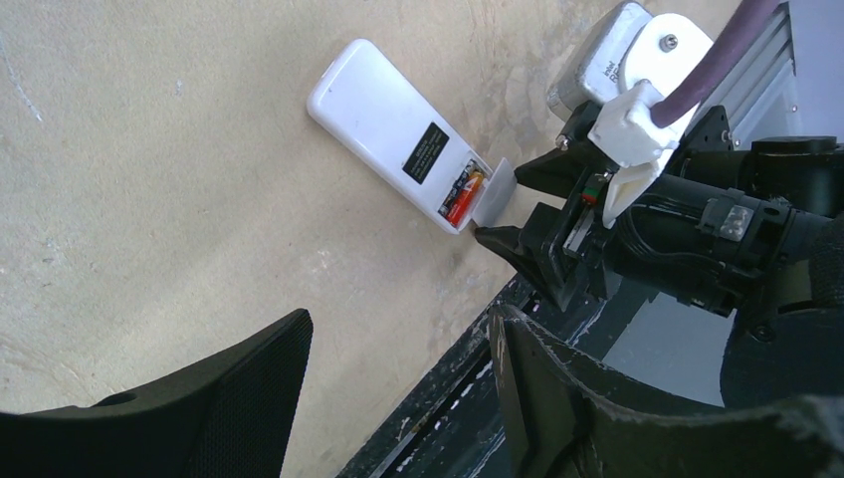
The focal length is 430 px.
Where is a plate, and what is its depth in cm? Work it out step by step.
Pixel: (494, 192)
Edge pixels: (479, 225), (512, 166)
Span in the image = sqrt((512 - 479)**2 + (225 - 166)**2) = 68 px
Actual span ~ 4.8 cm
Depth = focal length * actual span / span in the image = 430 * 4.8 / 68 = 30.4 cm
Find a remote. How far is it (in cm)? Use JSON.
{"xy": [378, 119], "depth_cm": 24.7}
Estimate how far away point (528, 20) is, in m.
0.320
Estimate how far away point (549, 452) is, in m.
0.087
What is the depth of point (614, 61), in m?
0.143
